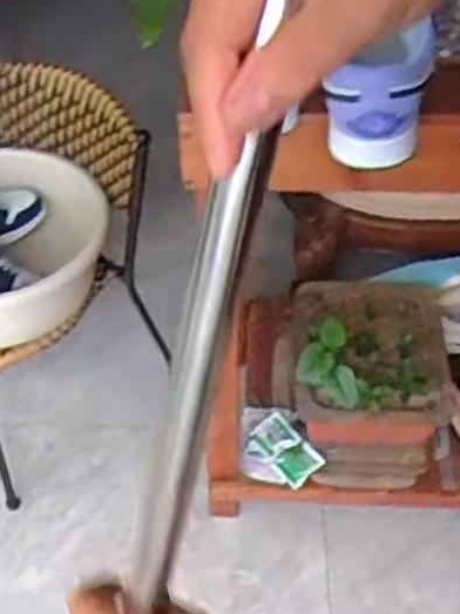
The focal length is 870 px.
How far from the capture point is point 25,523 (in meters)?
1.429

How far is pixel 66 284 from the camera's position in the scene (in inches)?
47.60

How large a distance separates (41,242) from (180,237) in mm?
632

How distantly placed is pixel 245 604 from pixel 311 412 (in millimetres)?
333

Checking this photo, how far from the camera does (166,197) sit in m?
1.928

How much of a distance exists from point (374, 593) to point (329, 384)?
37.1 centimetres

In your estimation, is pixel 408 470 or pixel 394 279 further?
pixel 394 279

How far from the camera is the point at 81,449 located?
154.8 cm

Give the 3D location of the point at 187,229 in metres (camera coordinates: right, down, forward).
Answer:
(-0.097, -0.173, 1.955)

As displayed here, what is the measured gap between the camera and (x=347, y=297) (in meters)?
1.449

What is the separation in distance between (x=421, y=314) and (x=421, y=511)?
1.068 ft

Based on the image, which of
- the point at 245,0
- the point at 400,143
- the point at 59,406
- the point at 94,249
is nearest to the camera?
the point at 245,0

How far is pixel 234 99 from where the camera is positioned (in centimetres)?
28.7

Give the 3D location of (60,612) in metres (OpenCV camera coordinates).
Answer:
(-0.264, 0.474, 1.316)

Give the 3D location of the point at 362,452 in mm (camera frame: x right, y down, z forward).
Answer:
(206, 229, 1364)

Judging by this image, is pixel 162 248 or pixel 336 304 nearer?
pixel 336 304

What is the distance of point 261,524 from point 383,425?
28.4 cm

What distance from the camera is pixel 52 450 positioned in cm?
152.9

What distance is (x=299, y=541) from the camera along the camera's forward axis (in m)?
1.403

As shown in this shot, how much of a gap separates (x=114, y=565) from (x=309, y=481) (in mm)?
359

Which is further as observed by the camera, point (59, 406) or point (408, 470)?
point (59, 406)

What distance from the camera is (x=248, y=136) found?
0.295 meters

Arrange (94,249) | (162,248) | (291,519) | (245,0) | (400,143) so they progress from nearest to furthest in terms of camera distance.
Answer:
1. (245,0)
2. (400,143)
3. (94,249)
4. (291,519)
5. (162,248)
